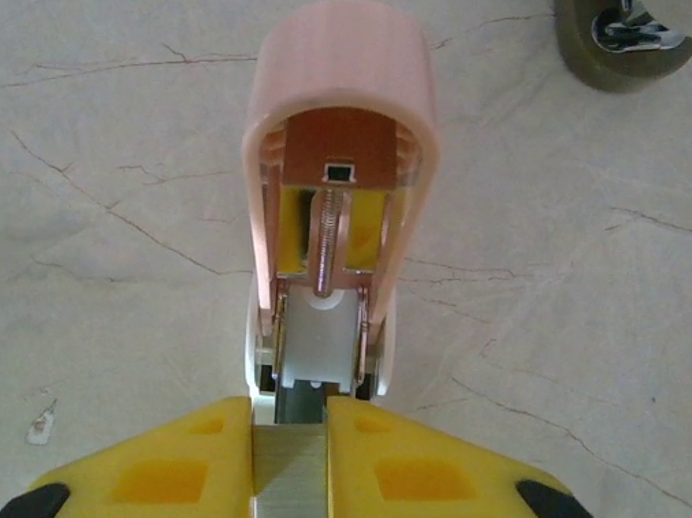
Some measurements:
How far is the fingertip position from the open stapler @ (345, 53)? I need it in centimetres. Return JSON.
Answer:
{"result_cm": 6.5}
